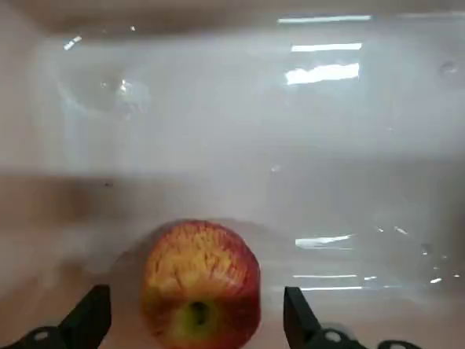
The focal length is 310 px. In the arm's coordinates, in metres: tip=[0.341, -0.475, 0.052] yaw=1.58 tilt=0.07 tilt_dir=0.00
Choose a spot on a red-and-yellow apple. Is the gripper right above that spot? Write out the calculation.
Red-and-yellow apple: at (200, 289)
Spot straight below the gripper: (198, 291)
Error right in the image ~ 0.002 m
Error up in the image ~ 0.009 m
Image right, in the arm's axes = (cos(yaw), sin(yaw)) = (cos(1.58), sin(1.58)) = (-0.009, 1.000)
Image up, in the arm's axes = (-sin(yaw), cos(yaw)) = (-1.000, -0.009)
Move = error right * image right + error up * image up = 0.002 * (-0.009, 1.000) + 0.009 * (-1.000, -0.009) = (-0.009, 0.002) m
Target = tip + move = (0.341, -0.475) + (-0.009, 0.002) = (0.332, -0.473) m
Distance to move = sqrt((-0.009)**2 + 0.002**2) = 0.009 m
Lined up (within 0.02 m)? 0.009 < 0.02, so yes
